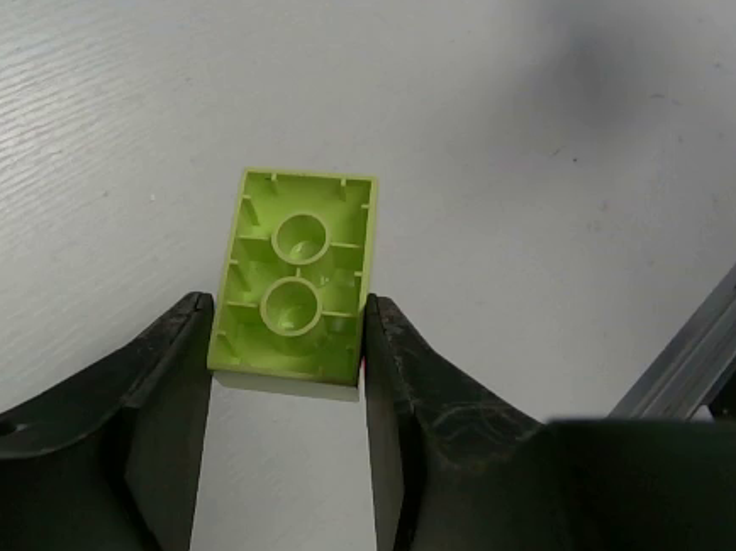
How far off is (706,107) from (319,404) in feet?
1.253

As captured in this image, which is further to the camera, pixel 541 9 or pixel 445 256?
pixel 541 9

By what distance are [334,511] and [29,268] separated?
0.585 ft

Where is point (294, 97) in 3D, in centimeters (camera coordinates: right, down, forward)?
(-3.6, -8.7, 32.1)

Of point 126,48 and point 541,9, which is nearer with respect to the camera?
point 126,48

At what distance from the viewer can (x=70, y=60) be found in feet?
0.866

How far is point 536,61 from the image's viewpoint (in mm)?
414

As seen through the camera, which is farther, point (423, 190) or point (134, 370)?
point (423, 190)

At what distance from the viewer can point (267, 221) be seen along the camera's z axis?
15.2cm

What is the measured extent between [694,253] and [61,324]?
42.3 centimetres

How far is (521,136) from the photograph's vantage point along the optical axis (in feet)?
1.322

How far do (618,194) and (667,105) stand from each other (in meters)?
0.091

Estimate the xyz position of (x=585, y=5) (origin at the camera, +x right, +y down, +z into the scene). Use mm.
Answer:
(144, -179, 441)

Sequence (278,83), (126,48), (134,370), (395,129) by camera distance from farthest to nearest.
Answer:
(395,129) > (278,83) > (126,48) > (134,370)

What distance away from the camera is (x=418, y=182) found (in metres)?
0.359

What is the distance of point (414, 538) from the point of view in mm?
79

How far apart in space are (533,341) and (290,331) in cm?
28.8

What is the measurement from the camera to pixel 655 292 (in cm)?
46.2

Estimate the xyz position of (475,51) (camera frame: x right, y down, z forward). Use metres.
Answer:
(0.063, -0.131, 0.386)

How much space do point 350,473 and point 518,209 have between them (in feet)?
0.590

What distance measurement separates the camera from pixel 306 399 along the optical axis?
0.318 m

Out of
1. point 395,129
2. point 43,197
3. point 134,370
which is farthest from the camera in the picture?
point 395,129

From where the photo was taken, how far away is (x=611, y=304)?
1.437 ft
